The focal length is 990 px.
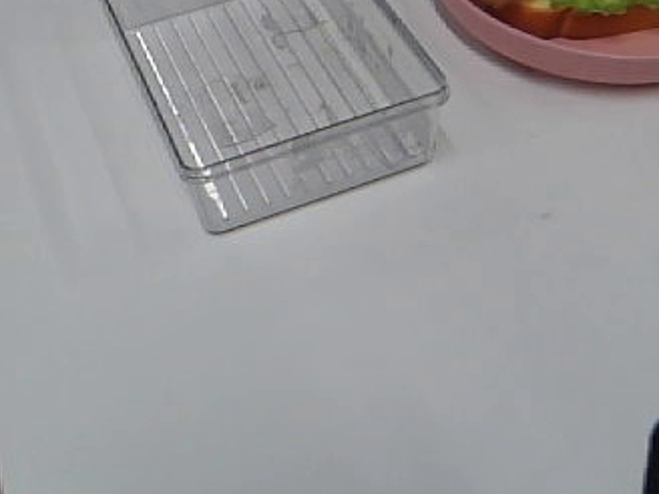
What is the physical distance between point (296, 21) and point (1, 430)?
290mm

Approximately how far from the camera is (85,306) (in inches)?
17.65

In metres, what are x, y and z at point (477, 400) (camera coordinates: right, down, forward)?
(0.061, 0.063, 0.409)

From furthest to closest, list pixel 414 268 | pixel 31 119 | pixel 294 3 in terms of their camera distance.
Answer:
pixel 294 3 → pixel 31 119 → pixel 414 268

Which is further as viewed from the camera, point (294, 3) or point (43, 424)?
point (294, 3)

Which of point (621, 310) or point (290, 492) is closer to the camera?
point (290, 492)

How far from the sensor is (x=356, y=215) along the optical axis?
0.477 meters

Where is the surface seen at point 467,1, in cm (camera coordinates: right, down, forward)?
(7.5, -13.4, 53.8)

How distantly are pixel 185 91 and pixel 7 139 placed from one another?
0.097 m

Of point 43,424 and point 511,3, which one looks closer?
point 43,424

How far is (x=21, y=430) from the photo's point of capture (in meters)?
0.408

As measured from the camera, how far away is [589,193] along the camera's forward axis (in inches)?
18.91

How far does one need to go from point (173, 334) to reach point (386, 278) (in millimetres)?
99

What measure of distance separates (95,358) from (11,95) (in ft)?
0.620

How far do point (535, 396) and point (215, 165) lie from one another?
6.65 inches

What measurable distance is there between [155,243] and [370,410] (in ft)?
0.447

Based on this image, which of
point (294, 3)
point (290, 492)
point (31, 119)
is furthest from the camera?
point (294, 3)

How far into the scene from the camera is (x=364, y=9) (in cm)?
52.5

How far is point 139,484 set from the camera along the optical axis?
1.282 feet

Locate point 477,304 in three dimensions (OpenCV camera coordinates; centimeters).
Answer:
(6.6, 2.5, 44.1)

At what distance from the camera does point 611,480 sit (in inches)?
15.14

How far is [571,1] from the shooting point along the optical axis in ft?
1.752

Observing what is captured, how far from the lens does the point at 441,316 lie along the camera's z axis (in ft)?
1.433
